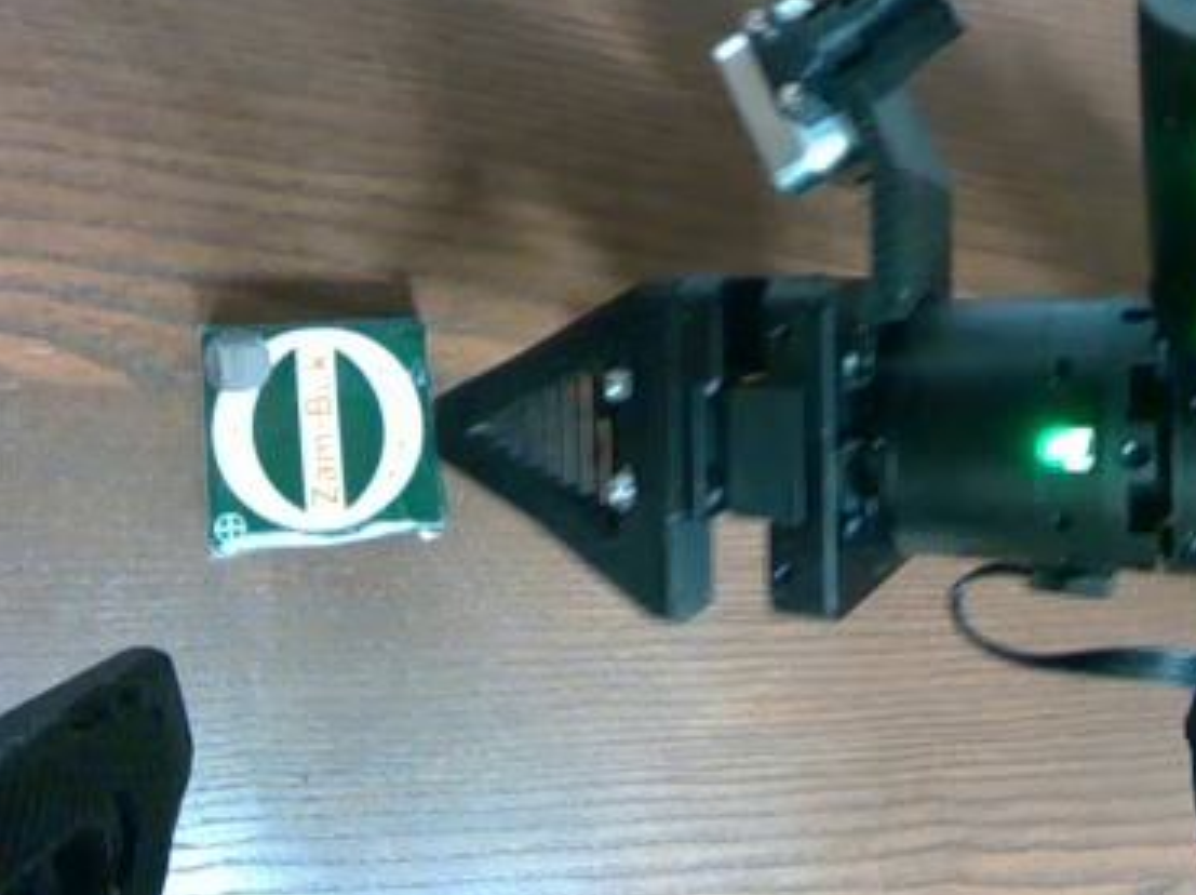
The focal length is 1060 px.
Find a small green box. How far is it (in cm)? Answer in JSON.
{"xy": [322, 452], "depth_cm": 29.3}
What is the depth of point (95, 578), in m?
0.290
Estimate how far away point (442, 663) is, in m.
0.318
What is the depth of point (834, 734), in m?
0.358
